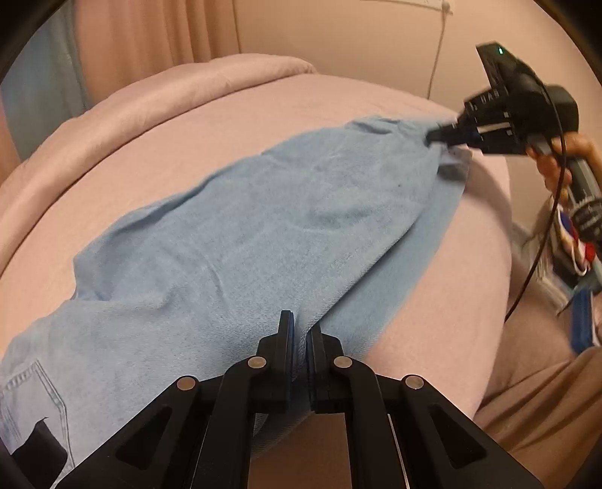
From the camera's point of view, is pixel (x=332, y=61) or pixel (x=472, y=254) farther away?
pixel (x=332, y=61)
Check: pixel (x=322, y=86) nearer than 1000 mm to camera?
yes
Which sits further from the lens, pixel (x=135, y=360) or pixel (x=438, y=210)?
pixel (x=438, y=210)
How far off is pixel (x=397, y=343) from whoever took this picture?
123 mm
How far is pixel (x=322, y=86) located from pixel (x=462, y=322)?
594 mm
What depth would a depth sensor at the camera report for pixel (x=462, y=322)?
127 mm
Pixel (x=135, y=360) is how far from pixel (x=397, y=343)?
165 mm
